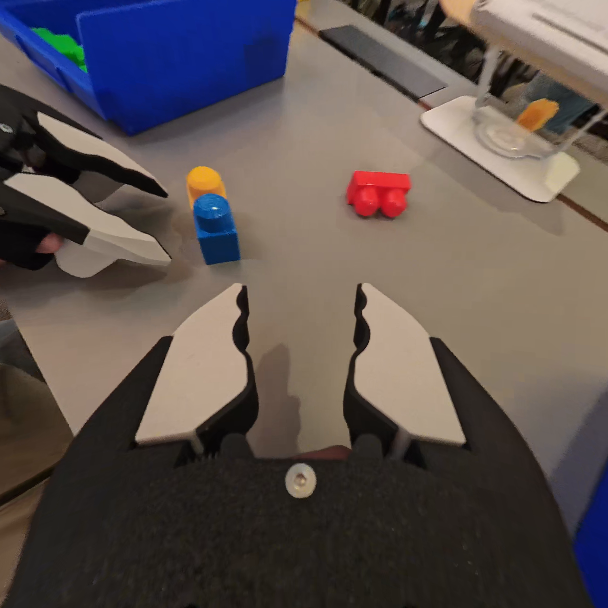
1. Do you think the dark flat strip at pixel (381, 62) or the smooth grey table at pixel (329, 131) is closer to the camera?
the smooth grey table
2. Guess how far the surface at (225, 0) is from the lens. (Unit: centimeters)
26.8 cm
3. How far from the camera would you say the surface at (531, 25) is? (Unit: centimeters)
25.2 cm
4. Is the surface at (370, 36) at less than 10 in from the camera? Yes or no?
no
